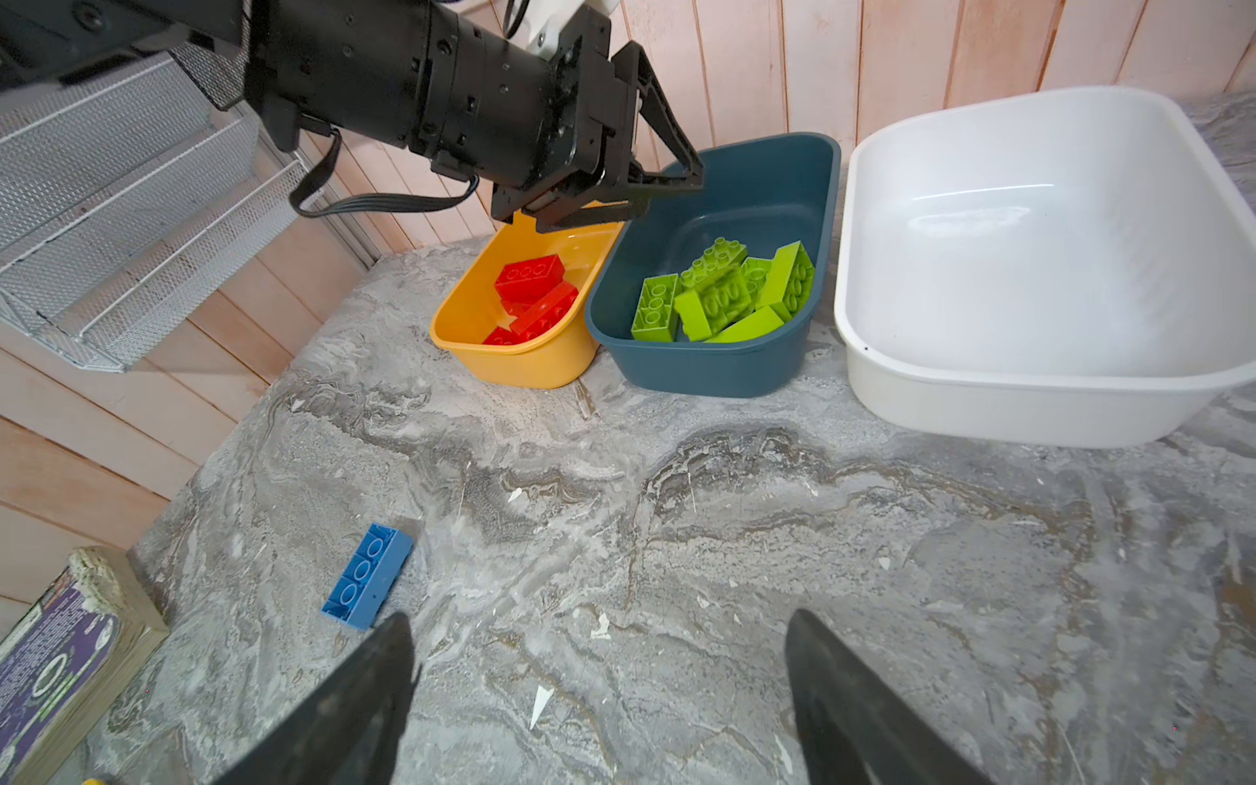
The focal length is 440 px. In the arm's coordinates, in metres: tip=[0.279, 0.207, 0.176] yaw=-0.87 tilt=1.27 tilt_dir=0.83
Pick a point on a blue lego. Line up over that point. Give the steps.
Blue lego: pixel (360, 593)
Going straight down, the gripper lands at: (739, 753)
Gap right in the picture ~ -0.250 m
Gap up in the picture ~ 0.093 m
Picture right, in the arm's axes = (cos(yaw), sin(yaw)) = (cos(-0.87), sin(-0.87)) = (0.645, -0.764)
Picture up, in the arm's axes = (-sin(yaw), cos(yaw)) = (0.764, 0.645)
Move = gap right * picture right + gap up * picture up = -0.250 * (0.645, -0.764) + 0.093 * (0.764, 0.645) = (-0.090, 0.251) m
New position = tip + move = (0.279, 0.207) + (-0.090, 0.251) = (0.189, 0.458) m
Distance to move = sqrt((-0.090)**2 + 0.251**2) = 0.267 m
Lined up already (within 0.02 m)? 0.267 >= 0.02, so no
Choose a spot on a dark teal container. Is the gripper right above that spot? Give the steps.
Dark teal container: pixel (765, 203)
Going straight down, the gripper lands at: (739, 753)
Gap right in the picture ~ 0.114 m
Gap up in the picture ~ 0.401 m
Picture right, in the arm's axes = (cos(yaw), sin(yaw)) = (cos(-0.87), sin(-0.87)) = (0.645, -0.764)
Picture up, in the arm's axes = (-sin(yaw), cos(yaw)) = (0.764, 0.645)
Move = gap right * picture right + gap up * picture up = 0.114 * (0.645, -0.764) + 0.401 * (0.764, 0.645) = (0.380, 0.172) m
New position = tip + move = (0.279, 0.207) + (0.380, 0.172) = (0.659, 0.379) m
Distance to move = sqrt(0.380**2 + 0.172**2) = 0.417 m
Lined up (within 0.02 m)? 0.417 >= 0.02, so no
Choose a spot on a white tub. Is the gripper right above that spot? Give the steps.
White tub: pixel (1044, 306)
Going straight down, the gripper lands at: (739, 753)
Gap right in the picture ~ 0.236 m
Gap up in the picture ~ 0.202 m
Picture right, in the arm's axes = (cos(yaw), sin(yaw)) = (cos(-0.87), sin(-0.87)) = (0.645, -0.764)
Picture up, in the arm's axes = (-sin(yaw), cos(yaw)) = (0.764, 0.645)
Move = gap right * picture right + gap up * picture up = 0.236 * (0.645, -0.764) + 0.202 * (0.764, 0.645) = (0.307, -0.050) m
New position = tip + move = (0.279, 0.207) + (0.307, -0.050) = (0.586, 0.157) m
Distance to move = sqrt(0.307**2 + (-0.050)**2) = 0.311 m
Lined up (within 0.02 m)? 0.311 >= 0.02, so no
